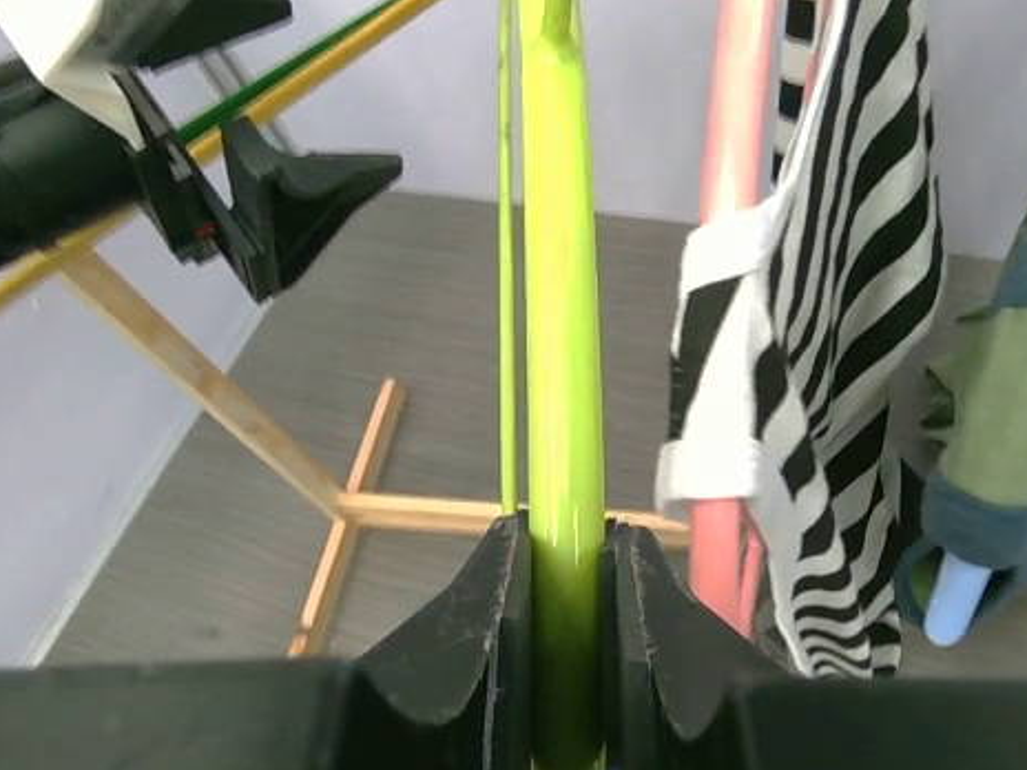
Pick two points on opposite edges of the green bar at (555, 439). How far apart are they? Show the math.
True span ≈ 1.1 cm
Opposite edges: (529, 440), (600, 439)
Apparent span = √((600 - 529)² + (440 - 439)²) = 71 px
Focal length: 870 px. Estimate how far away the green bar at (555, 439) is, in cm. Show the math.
Distance = focal length · true span / apparent span = 870 · 1.1 / 71 = 13.5 cm
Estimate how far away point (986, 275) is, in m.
0.737
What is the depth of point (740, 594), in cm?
19.9
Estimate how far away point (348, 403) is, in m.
0.836
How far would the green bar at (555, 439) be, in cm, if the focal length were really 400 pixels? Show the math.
Distance = focal length · true span / apparent span = 400 · 1.1 / 71 = 6.2 cm
